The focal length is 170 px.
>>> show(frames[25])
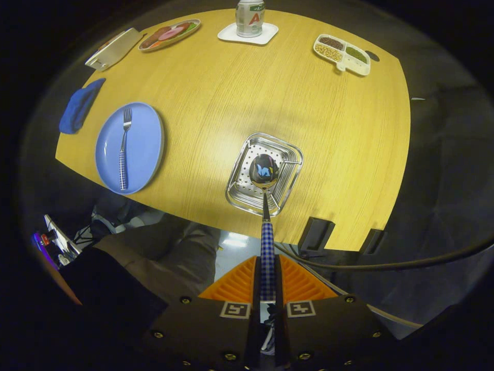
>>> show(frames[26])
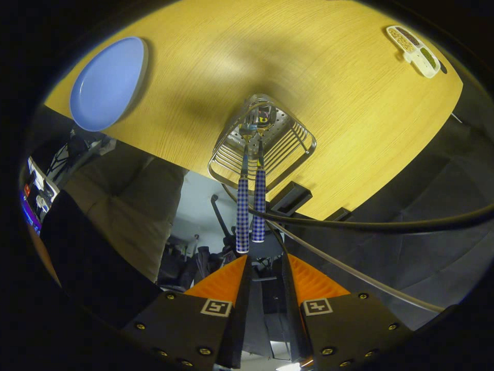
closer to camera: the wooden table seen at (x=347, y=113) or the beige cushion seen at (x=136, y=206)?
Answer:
wooden table
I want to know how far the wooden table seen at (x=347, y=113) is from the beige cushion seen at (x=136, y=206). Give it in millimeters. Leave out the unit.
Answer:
467
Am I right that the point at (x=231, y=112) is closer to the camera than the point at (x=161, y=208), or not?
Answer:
yes
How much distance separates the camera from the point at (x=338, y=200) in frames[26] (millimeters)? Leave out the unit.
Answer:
306
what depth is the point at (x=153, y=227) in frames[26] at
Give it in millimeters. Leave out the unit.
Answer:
342
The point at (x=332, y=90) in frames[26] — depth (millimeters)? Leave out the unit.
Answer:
164
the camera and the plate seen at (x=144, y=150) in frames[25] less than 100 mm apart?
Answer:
no
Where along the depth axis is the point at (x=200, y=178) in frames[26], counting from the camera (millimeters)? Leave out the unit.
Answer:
1071
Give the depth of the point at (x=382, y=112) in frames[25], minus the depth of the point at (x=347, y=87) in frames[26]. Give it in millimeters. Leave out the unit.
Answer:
60
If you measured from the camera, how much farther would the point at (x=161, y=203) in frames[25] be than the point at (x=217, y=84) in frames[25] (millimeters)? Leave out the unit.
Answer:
43
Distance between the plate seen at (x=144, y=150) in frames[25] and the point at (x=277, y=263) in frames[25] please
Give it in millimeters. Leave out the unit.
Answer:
303
